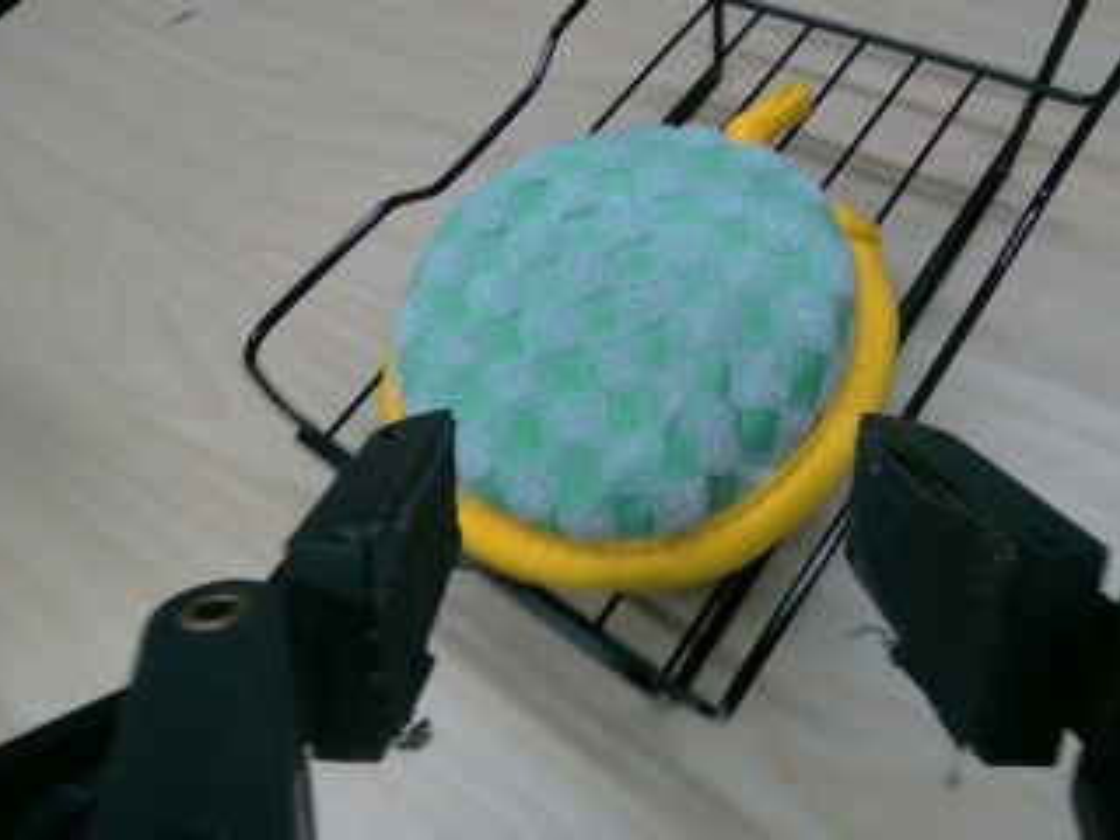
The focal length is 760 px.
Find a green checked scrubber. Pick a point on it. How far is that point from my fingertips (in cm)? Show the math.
Where the fingertips would meet: pixel (647, 463), depth ≈ 11.2 cm
Green checked scrubber: pixel (645, 323), depth ≈ 15.3 cm
Ahead = object depth − fingertip depth = 15.3 − 11.2 = 4.1 cm
Right of the fingertips ≈ 0.3 cm
Down from the fingertips ≈ -2.6 cm
Distance = √(ahead² + right² + down²) = √(4.1² + 0.3² + (-2.6)²) = 4.9 cm
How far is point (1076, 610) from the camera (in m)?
0.067
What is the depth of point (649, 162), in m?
0.172
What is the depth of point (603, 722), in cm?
18.7
